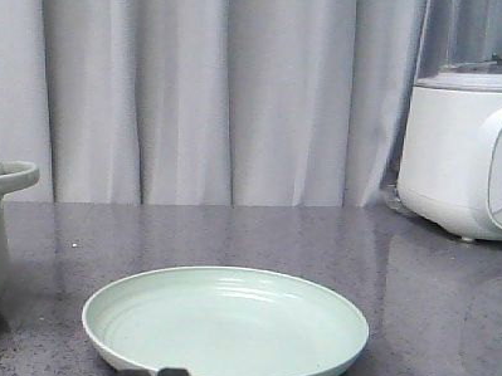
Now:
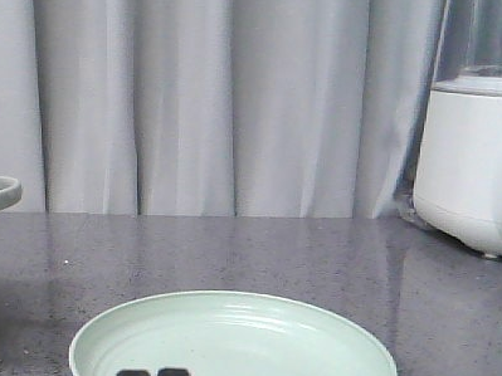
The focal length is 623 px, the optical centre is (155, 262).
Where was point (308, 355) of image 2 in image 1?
[293, 319]
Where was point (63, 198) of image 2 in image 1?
[70, 188]
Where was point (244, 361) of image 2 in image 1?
[236, 325]
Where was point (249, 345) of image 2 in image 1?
[241, 312]
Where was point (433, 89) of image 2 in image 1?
[415, 86]
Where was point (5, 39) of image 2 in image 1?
[16, 39]
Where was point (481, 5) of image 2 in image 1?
[459, 7]
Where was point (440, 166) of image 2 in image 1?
[421, 157]
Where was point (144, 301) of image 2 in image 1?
[147, 274]
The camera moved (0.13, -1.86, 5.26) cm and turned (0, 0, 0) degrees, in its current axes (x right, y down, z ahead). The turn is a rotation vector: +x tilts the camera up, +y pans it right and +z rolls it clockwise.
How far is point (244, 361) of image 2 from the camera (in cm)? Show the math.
Match in image 1: (236, 325)
Lens distortion: small
Without the rotation = (236, 325) rotated by (0, 0, 0) degrees = (236, 325)
Shift in y = 325 - 361 = -36 px
Pixels from centre = 325 - 262 = 63 px
Depth = (focal length * move down - pixels from centre * move ahead) / shift = (623 * (-1.86) - 63 * 5.26) / (-36) = (-1158.78 - 331.38) / (-36) = -1490.16 / (-36) = 41.4 cm
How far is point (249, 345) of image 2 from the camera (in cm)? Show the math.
Match in image 1: (241, 312)
Lens distortion: small
Without the rotation = (241, 312) rotated by (0, 0, 0) degrees = (241, 312)
Shift in y = 312 - 345 = -33 px
Pixels from centre = 312 - 262 = 50 px
Depth = (focal length * move down - pixels from centre * move ahead) / shift = (623 * (-1.86) - 50 * 5.26) / (-33) = (-1158.78 - 263) / (-33) = -1421.78 / (-33) = 43.1 cm
